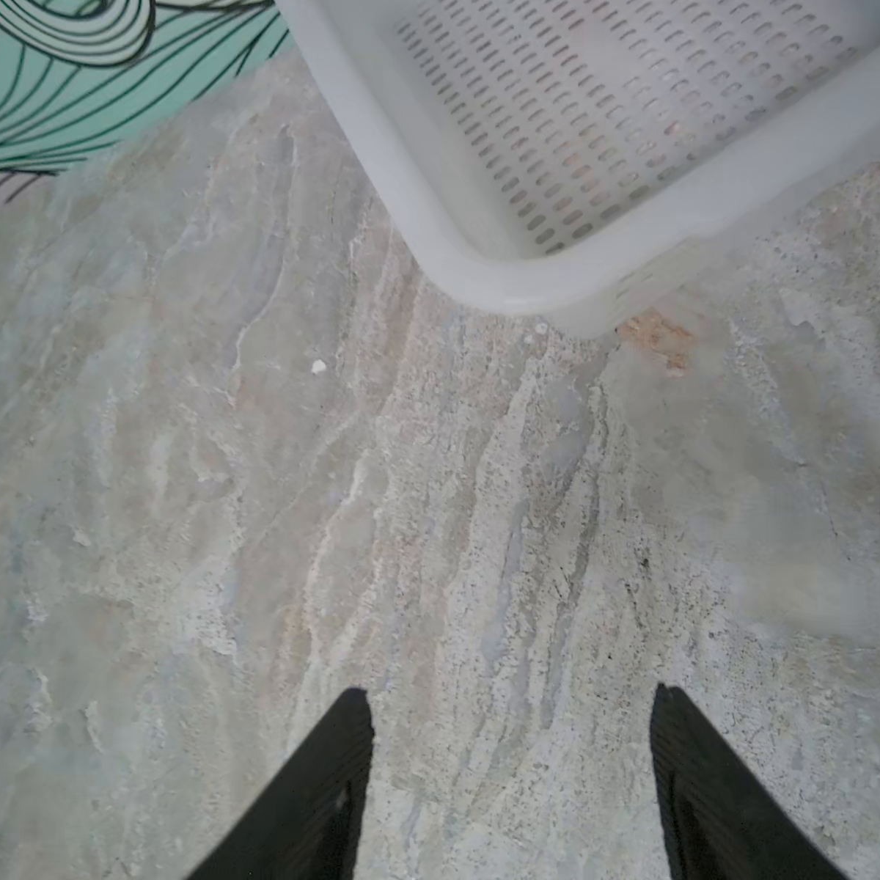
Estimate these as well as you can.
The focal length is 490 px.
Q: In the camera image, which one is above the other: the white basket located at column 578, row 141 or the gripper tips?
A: the white basket located at column 578, row 141
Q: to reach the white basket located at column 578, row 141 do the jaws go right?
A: yep
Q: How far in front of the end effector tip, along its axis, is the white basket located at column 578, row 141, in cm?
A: 22.8 cm
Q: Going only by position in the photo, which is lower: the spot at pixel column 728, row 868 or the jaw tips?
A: the spot at pixel column 728, row 868
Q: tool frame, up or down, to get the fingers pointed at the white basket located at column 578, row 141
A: up
